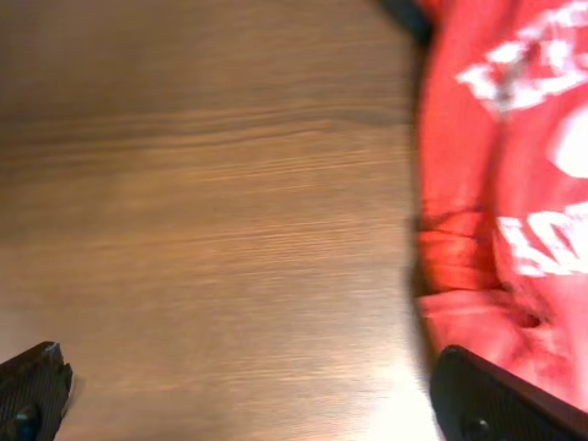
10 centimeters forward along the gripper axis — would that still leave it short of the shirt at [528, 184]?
yes

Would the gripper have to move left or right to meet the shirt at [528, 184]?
right

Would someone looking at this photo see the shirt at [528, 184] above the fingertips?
yes

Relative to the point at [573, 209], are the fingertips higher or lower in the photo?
lower

